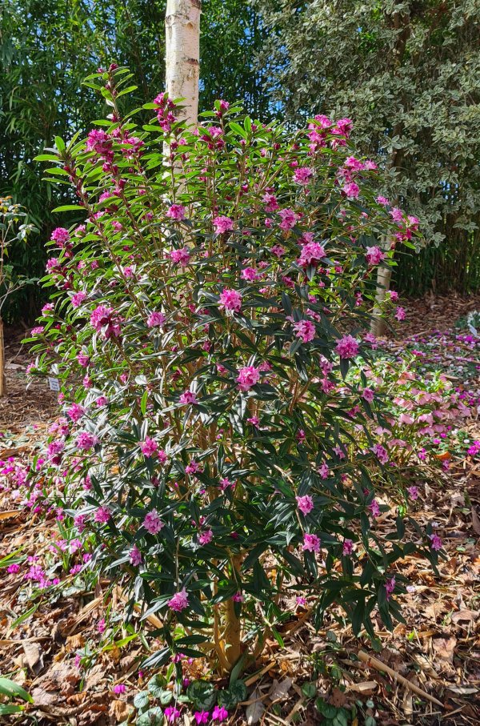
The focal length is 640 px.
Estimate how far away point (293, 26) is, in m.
3.415
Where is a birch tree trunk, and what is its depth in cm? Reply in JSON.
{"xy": [379, 300], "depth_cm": 328.3}
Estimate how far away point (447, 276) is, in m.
4.348
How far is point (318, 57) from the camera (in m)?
3.362
